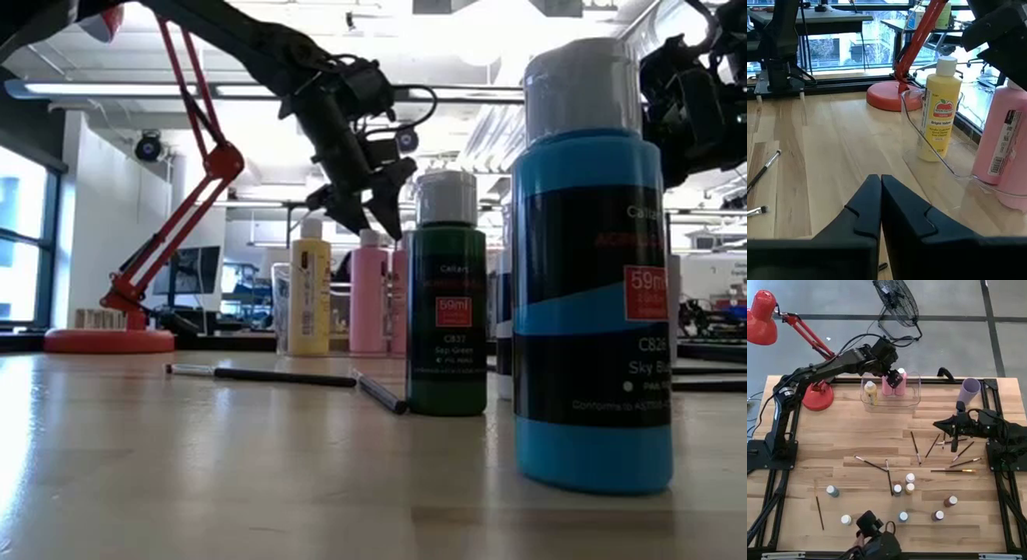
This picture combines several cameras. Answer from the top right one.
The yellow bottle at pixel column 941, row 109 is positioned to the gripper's right.
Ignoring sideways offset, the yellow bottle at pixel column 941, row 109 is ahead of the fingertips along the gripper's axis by 26.6 centimetres.
